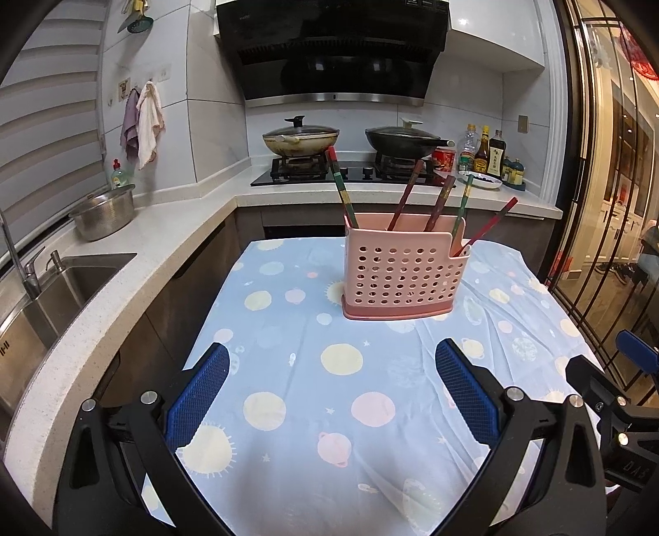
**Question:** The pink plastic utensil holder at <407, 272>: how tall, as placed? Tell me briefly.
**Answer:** Its top is 14.0 centimetres up.

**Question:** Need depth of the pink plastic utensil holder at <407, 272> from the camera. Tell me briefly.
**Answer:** It's about 32.9 centimetres away.

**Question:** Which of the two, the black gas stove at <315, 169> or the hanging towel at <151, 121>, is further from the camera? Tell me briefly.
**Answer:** The black gas stove, by depth.

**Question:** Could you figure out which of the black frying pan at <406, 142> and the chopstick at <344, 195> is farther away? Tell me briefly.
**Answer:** Looks like the black frying pan.

